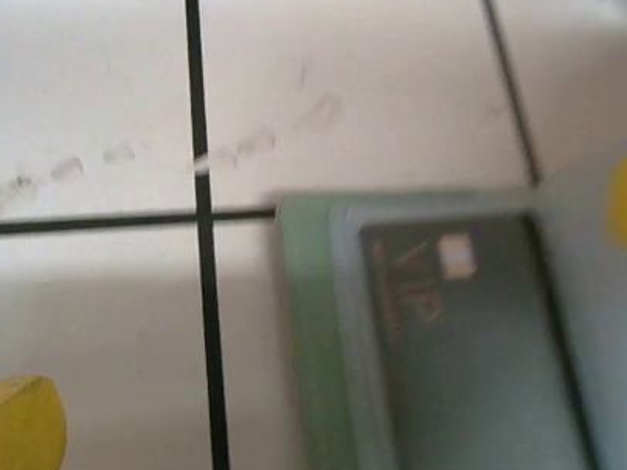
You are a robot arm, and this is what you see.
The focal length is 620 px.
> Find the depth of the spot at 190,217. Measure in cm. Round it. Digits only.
16
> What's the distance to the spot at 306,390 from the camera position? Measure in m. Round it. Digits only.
0.15
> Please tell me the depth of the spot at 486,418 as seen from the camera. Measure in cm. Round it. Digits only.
15
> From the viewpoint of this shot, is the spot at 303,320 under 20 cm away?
yes
